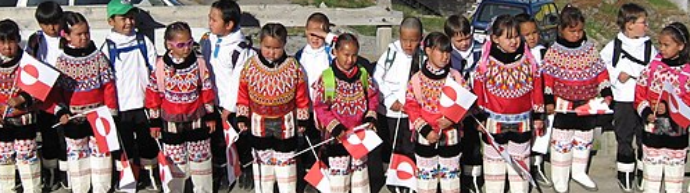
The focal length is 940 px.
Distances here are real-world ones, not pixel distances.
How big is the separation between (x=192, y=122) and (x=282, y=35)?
897mm

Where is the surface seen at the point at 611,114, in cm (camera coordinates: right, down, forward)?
(196, 13, 695)

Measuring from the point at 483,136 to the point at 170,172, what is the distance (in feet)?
7.14

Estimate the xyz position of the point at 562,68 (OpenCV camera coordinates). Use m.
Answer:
(1.50, -0.19, 6.51)

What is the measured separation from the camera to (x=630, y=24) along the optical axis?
21.6 ft

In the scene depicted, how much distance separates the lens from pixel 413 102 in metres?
6.05

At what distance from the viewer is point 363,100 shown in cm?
612

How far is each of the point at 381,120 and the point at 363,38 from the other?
12.9 meters

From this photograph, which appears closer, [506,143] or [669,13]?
[506,143]

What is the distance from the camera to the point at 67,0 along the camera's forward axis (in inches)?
532

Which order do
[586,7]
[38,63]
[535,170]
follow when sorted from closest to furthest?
[38,63] < [535,170] < [586,7]

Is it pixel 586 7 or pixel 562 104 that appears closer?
pixel 562 104

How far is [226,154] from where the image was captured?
21.4 feet

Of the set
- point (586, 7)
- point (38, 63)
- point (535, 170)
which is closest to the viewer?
point (38, 63)

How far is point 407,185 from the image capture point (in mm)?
6543

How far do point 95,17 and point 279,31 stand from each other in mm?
2153

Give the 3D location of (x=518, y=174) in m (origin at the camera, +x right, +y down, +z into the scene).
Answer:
(1.19, 0.54, 6.49)

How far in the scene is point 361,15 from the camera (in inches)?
295

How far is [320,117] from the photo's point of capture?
6.20 meters

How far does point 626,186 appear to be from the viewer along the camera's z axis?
6852mm

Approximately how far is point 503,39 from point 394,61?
0.75 m

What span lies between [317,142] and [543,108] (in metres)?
1.57
